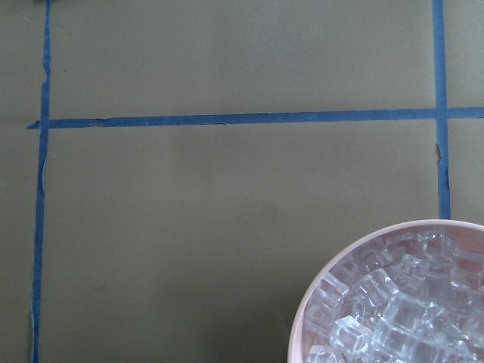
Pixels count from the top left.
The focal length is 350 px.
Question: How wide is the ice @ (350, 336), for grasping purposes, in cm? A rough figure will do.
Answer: About 3 cm.

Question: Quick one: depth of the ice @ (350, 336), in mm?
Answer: About 272 mm.

